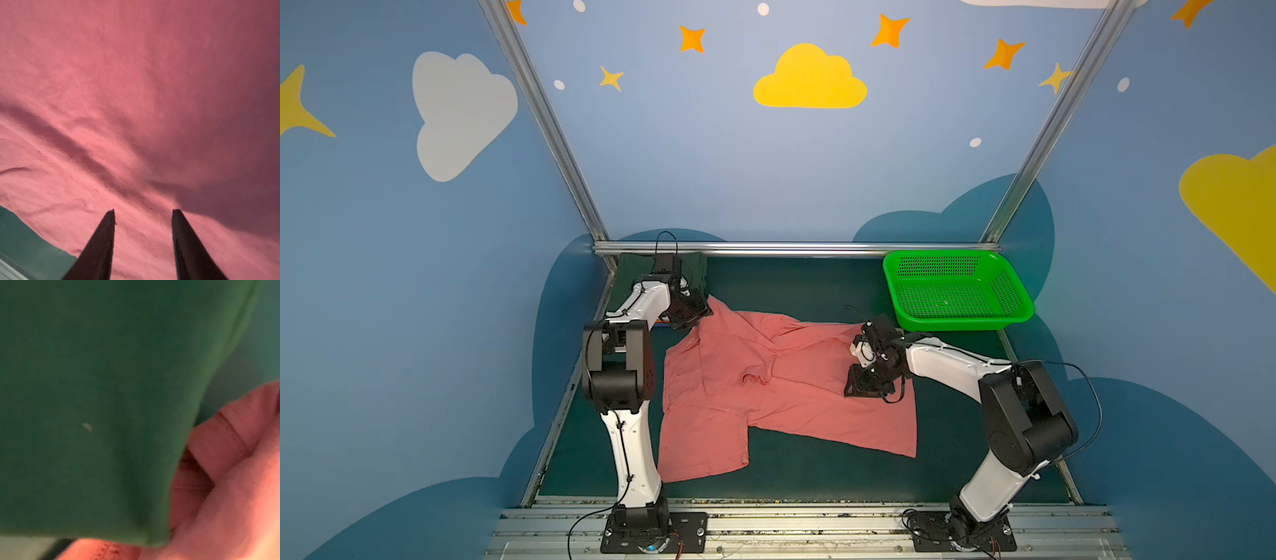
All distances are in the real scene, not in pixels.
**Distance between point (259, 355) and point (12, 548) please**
6.0 in

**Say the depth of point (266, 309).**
5.2 in

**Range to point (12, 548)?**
4.8 in

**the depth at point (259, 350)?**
5.3 in

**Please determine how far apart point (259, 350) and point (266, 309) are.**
0.9 in

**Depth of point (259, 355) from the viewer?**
5.3 in

